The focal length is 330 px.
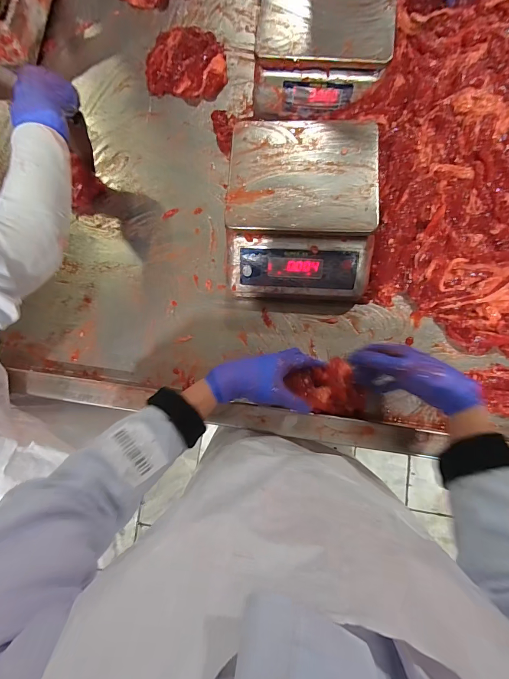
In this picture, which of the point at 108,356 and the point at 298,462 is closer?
the point at 298,462

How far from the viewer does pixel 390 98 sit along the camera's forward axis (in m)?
0.571

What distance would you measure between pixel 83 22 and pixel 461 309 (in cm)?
95.2

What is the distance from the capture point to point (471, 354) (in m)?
0.537

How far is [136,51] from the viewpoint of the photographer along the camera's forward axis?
705 mm

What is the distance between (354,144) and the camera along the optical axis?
19.77 inches

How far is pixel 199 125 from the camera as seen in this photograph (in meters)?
0.661

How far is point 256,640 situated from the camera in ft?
0.388

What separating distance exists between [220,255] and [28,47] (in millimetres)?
595

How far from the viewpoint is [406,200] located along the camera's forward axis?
542 mm

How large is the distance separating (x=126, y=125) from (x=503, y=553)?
0.885 metres

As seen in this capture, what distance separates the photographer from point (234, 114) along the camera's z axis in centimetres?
66.3

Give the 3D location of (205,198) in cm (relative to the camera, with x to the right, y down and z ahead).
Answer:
(-9.2, -26.4, 62.9)

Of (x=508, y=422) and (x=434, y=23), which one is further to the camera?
(x=434, y=23)

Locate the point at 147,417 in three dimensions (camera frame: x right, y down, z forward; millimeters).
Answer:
(-125, 91, 390)

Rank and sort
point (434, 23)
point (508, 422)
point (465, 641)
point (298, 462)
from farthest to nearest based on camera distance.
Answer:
point (434, 23) > point (508, 422) > point (298, 462) > point (465, 641)

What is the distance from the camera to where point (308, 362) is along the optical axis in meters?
0.490

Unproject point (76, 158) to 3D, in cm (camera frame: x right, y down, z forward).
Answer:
(-32.4, -33.0, 61.0)

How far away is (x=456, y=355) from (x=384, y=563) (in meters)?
0.439

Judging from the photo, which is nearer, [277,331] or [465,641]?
[465,641]

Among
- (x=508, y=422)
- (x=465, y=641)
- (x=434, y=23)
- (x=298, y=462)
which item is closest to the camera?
(x=465, y=641)

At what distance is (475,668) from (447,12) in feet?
3.079

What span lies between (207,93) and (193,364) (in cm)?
54.5
